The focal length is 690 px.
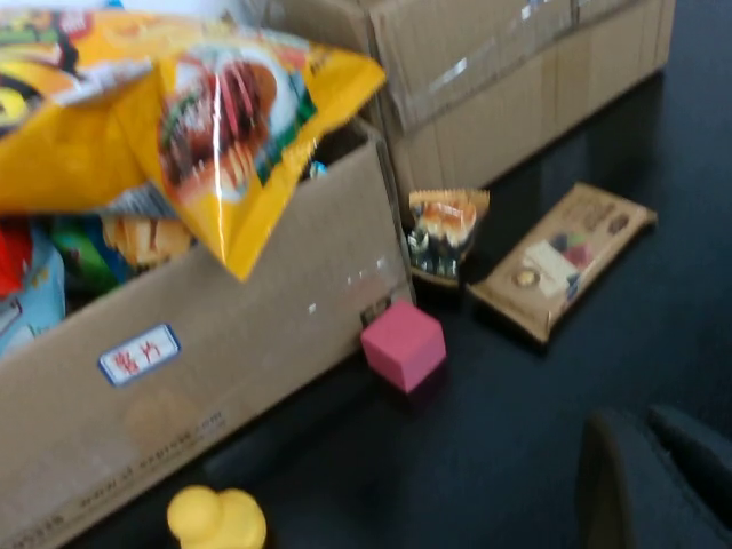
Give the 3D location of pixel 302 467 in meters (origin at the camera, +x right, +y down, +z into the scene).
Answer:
(-0.037, 0.115, 0.434)

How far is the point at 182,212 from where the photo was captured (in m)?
0.315

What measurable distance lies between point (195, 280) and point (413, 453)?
0.170m

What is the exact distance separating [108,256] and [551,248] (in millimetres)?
296

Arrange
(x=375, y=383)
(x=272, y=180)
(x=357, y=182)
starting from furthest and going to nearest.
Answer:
(x=375, y=383)
(x=357, y=182)
(x=272, y=180)

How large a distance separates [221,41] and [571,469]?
29.7 centimetres

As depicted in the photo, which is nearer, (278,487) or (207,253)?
(207,253)

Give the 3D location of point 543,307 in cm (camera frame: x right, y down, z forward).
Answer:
(12.0, 1.5, 45.6)

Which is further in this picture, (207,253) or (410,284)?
(410,284)

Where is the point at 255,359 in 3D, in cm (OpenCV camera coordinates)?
(-6.5, 4.6, 42.4)

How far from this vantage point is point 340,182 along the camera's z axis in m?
0.379

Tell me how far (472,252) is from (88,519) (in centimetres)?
31.6

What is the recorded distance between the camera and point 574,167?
552 millimetres

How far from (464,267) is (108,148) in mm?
269

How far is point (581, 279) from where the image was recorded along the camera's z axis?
0.462m

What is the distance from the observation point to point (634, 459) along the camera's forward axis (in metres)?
0.095

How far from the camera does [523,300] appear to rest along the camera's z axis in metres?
0.464

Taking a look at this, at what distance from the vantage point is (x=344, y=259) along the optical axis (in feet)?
1.362

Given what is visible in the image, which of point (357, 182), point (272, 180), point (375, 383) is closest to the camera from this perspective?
point (272, 180)

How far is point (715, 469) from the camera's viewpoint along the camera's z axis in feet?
0.301

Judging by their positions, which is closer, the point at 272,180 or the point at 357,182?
the point at 272,180

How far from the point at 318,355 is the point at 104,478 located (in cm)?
14.9

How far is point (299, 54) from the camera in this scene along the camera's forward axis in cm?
37.4
